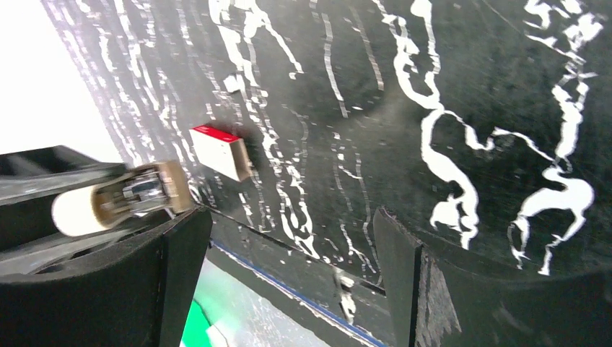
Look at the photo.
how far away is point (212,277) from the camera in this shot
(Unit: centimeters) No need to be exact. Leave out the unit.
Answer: 59
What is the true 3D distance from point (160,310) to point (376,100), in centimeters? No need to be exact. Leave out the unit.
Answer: 13
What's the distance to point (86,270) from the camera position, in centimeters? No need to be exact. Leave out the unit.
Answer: 7
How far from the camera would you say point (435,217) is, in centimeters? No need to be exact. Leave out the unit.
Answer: 17
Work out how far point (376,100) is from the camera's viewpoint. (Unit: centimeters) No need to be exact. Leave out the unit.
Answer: 16
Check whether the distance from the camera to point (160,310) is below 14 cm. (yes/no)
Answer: Yes.
